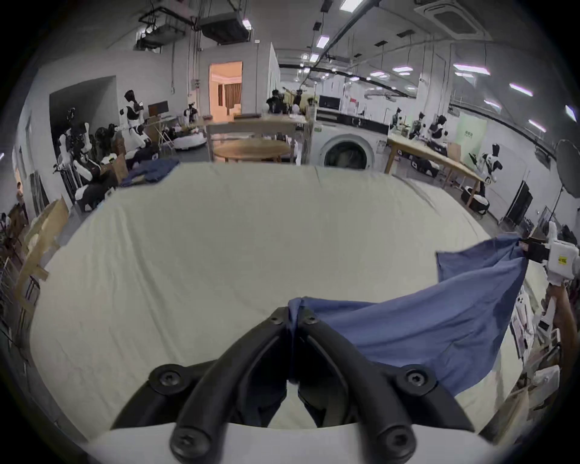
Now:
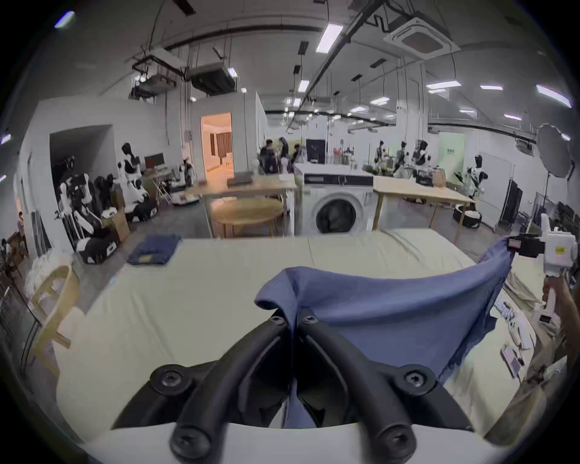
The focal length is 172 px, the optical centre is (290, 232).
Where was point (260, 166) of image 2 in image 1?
[269, 110]
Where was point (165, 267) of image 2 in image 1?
[158, 185]
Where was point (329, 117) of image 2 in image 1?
[346, 79]
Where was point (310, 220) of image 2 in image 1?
[319, 159]
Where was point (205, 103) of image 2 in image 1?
[215, 52]
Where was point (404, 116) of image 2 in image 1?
[425, 89]
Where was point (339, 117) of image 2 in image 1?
[357, 79]
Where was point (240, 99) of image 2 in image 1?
[253, 49]
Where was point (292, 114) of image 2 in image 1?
[307, 70]
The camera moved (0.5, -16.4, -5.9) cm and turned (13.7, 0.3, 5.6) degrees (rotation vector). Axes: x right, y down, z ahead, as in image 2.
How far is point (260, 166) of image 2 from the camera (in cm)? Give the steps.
Same point in image 1: (269, 110)
Lens distortion: too large to triangulate
Depth ≈ 246.2 cm
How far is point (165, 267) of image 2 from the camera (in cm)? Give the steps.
Same point in image 1: (158, 185)
Lens distortion: too large to triangulate
Depth ≈ 64.0 cm
